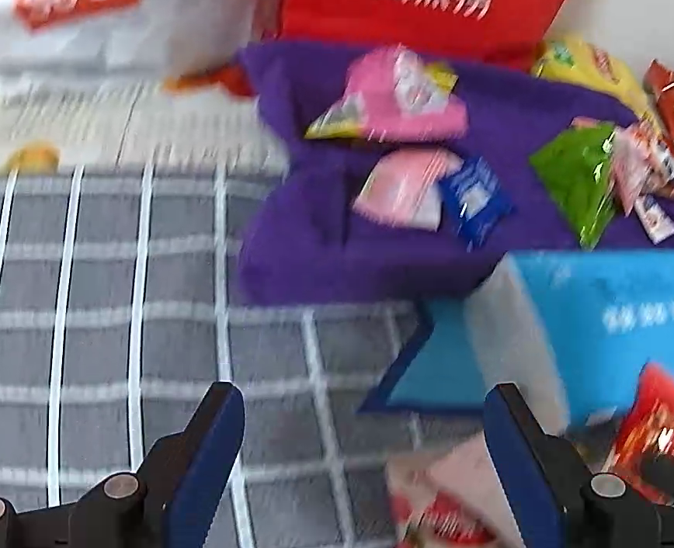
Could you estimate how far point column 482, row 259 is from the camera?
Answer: 23.3 centimeters.
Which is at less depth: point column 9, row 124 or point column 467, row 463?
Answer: Point column 467, row 463.
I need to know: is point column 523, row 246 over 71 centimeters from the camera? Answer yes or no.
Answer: No.
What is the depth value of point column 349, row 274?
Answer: 22.3 centimeters.
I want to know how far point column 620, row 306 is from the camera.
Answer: 20.4 centimeters.
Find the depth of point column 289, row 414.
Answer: 20.7 centimeters.
